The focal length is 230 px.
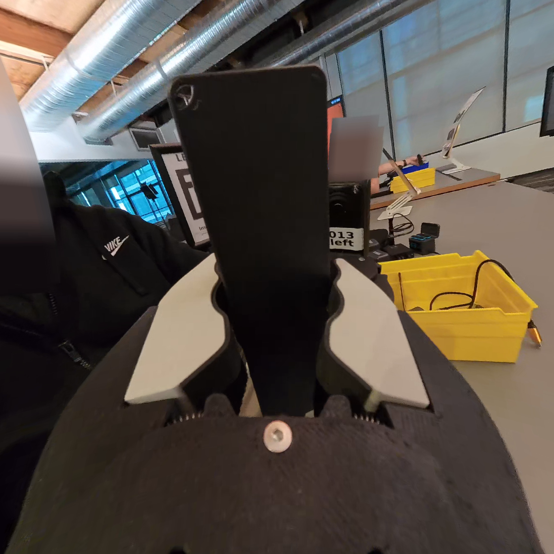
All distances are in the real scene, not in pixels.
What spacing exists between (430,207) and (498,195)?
274mm

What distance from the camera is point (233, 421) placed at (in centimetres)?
5.2

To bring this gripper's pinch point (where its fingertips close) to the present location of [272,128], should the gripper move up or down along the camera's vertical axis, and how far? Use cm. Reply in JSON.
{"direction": "up", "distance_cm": 3.6}

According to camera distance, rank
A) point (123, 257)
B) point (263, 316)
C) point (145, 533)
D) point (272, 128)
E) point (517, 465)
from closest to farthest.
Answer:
point (145, 533) < point (272, 128) < point (263, 316) < point (517, 465) < point (123, 257)

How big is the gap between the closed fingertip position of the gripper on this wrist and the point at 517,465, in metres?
0.33

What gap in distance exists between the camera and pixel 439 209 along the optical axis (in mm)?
1200

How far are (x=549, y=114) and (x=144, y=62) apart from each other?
461.2cm

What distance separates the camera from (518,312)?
0.32 meters

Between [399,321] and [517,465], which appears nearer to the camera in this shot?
[399,321]

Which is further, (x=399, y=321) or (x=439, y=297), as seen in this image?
(x=439, y=297)

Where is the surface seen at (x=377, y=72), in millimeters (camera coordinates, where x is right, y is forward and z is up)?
(1693, 3914, 3448)

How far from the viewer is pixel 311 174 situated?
81 millimetres

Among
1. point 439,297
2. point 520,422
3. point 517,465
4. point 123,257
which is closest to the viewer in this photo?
point 517,465

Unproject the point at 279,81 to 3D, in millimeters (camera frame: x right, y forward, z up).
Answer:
(1, 67, 57)

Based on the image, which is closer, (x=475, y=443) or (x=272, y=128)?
(x=475, y=443)

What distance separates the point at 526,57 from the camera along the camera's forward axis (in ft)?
10.83

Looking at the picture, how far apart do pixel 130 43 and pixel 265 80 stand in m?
3.70

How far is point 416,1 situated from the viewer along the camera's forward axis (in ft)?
10.67

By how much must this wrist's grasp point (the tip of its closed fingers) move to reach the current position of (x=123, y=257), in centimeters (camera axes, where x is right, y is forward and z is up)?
(-25.6, 24.4, 2.2)

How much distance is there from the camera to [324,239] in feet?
0.31

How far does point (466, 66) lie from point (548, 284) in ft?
16.50

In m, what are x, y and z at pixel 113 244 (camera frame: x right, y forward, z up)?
(-0.273, 0.389, 0.054)

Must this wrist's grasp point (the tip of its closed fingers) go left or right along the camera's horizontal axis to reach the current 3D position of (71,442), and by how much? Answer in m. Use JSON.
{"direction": "left", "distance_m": 0.046}

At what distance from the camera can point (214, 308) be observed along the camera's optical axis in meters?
0.09

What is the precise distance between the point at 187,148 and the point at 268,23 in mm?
3856

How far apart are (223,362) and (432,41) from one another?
5.57m

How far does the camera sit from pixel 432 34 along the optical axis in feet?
11.56
